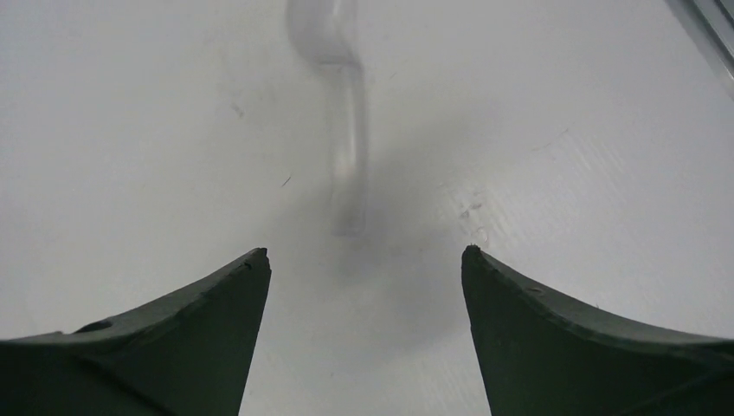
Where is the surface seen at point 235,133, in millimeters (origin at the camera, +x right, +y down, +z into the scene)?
(-102, -59, 286)

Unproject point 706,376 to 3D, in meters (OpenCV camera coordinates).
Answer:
(0.041, 0.020, 0.045)

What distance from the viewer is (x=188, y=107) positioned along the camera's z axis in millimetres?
292

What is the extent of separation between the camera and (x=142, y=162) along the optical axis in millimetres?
297

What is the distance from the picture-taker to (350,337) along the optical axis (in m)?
0.268

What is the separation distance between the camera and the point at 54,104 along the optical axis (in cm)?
31.1

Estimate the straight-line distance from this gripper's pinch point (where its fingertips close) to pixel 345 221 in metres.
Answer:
0.123

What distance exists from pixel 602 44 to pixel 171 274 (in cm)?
35.2

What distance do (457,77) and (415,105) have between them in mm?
35

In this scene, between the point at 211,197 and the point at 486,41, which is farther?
the point at 211,197

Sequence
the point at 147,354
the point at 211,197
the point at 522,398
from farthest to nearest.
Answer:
1. the point at 211,197
2. the point at 522,398
3. the point at 147,354

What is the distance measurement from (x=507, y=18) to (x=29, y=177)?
401 mm

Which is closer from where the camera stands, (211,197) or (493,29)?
(493,29)

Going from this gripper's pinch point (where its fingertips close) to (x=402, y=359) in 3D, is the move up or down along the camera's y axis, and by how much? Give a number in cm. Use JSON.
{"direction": "down", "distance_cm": 8.6}

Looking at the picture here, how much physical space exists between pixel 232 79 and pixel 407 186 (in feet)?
0.520

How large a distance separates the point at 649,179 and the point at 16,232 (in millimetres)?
488

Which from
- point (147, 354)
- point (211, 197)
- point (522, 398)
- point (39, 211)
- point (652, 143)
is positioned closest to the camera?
point (147, 354)

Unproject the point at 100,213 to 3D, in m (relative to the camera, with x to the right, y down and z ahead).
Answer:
(-0.218, 0.002, 0.302)

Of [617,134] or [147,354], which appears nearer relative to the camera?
[147,354]

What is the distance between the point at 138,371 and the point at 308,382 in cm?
23.0

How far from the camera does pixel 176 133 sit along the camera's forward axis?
293 millimetres

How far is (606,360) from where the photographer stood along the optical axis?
0.058 meters

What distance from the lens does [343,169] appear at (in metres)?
0.272

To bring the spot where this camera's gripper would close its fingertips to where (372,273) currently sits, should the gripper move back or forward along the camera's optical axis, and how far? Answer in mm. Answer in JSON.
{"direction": "forward", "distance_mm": 118}

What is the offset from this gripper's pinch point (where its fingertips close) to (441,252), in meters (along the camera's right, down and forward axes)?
(0.053, 0.011, 0.111)

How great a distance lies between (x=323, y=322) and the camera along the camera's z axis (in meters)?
0.272

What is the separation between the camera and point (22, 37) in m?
0.317
